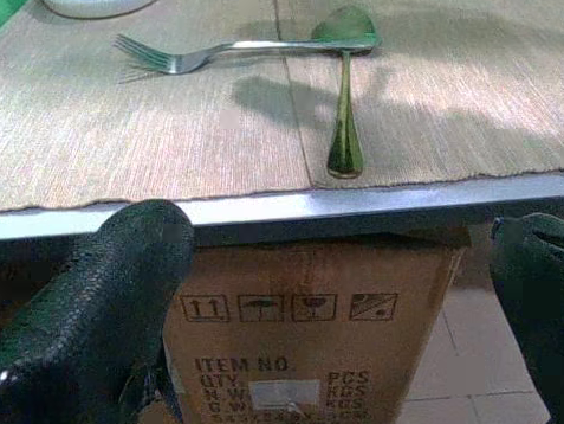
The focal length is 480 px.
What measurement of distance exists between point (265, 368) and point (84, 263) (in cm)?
60.6

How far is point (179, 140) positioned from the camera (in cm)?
28.7

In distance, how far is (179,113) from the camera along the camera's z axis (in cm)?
30.4

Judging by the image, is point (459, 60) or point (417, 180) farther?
point (459, 60)

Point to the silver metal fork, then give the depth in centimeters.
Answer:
[180, 62], 34.6 centimeters

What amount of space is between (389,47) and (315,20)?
72 millimetres

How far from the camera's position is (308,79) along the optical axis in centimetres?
32.5

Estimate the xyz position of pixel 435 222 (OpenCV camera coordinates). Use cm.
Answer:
(8.0, 0.5, 24.9)

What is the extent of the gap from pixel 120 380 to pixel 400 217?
19.6 cm

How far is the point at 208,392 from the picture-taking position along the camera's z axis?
699 mm

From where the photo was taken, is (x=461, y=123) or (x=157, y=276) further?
(x=461, y=123)

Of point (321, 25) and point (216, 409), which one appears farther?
point (216, 409)

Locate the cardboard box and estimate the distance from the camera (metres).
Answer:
(308,345), 0.587 metres

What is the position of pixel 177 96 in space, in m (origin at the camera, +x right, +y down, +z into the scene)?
(-0.069, -0.077, 0.318)

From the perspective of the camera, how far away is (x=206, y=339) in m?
0.576

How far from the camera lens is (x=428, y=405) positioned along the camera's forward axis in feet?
2.736

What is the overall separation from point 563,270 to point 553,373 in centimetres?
1.7

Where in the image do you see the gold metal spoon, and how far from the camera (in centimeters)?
(343, 87), 31.4 centimeters

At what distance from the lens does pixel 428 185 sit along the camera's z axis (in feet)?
0.835

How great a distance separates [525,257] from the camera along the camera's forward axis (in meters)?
0.085
